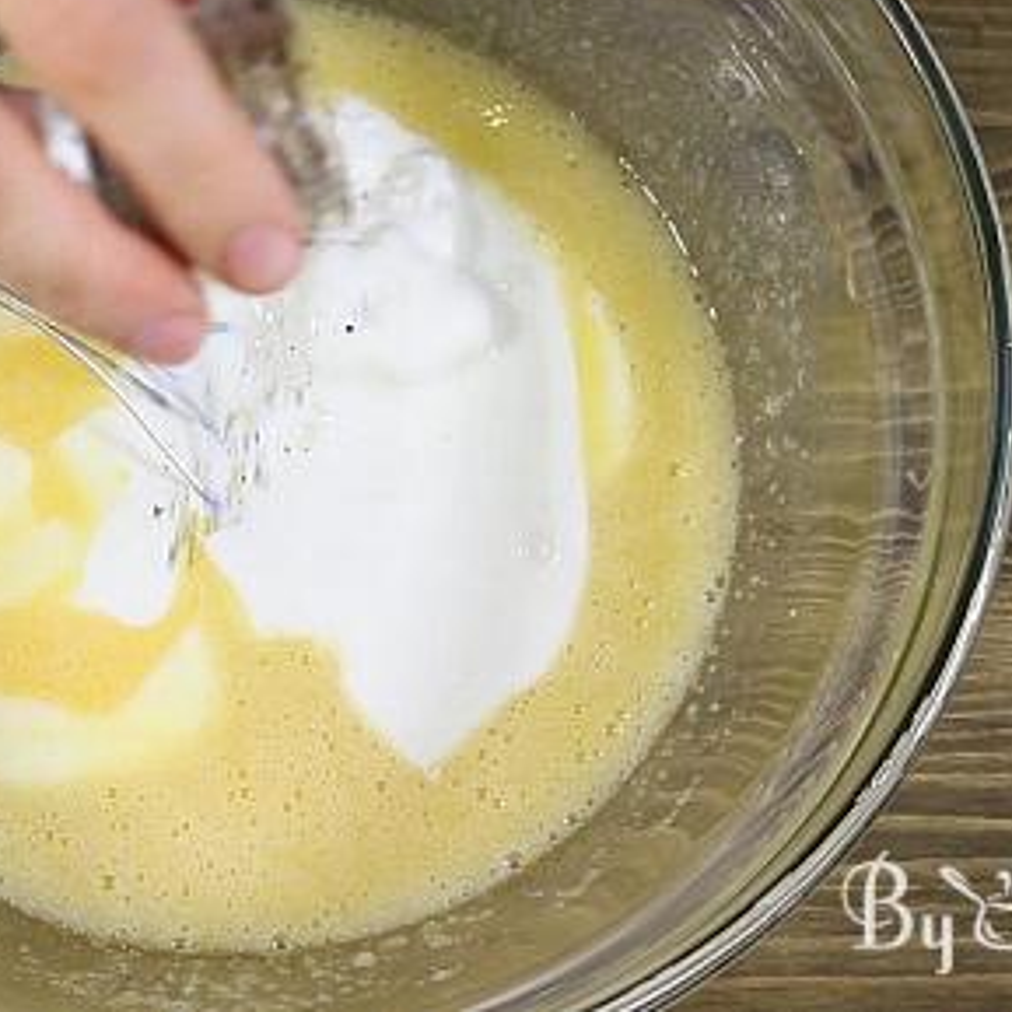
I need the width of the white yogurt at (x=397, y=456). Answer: 8.3 centimeters
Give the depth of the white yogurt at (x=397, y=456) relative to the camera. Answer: 59.1 centimeters
